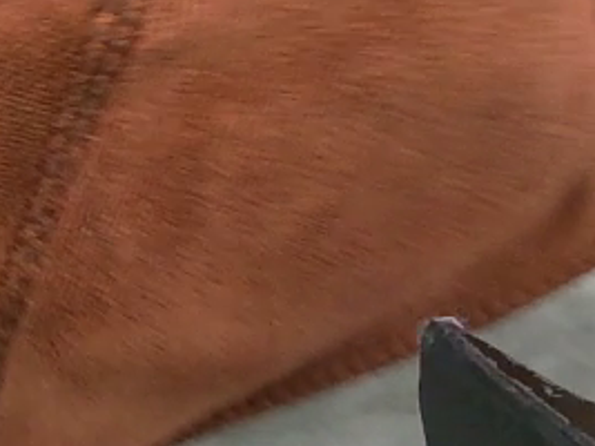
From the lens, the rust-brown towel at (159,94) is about 12.4 cm away.
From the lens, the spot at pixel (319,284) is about 14.1 cm away.
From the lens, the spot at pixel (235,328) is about 14.4 cm away.
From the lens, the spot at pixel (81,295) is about 13.9 cm away.
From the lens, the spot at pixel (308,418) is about 19.0 cm away.
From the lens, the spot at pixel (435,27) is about 12.3 cm away.
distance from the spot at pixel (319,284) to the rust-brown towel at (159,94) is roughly 4.0 cm
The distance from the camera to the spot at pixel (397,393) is 18.8 cm.
